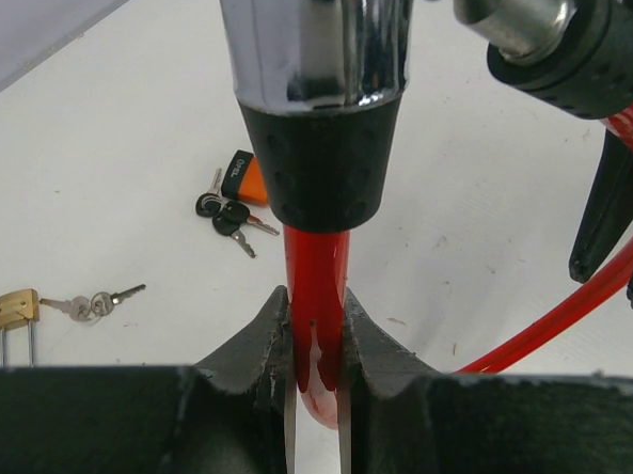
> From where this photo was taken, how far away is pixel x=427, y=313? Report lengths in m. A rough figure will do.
about 0.34 meters
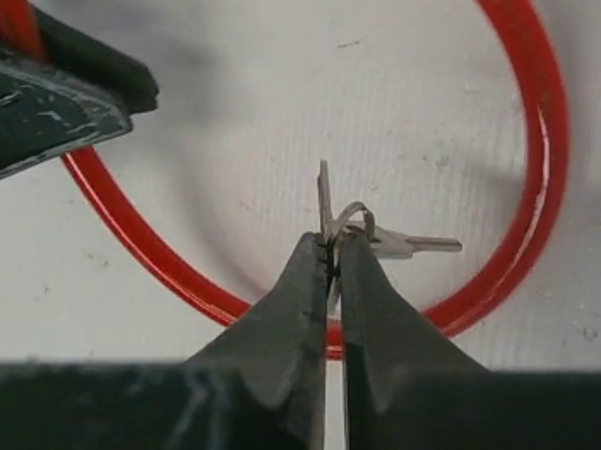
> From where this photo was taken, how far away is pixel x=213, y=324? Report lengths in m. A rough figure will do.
about 0.29 meters
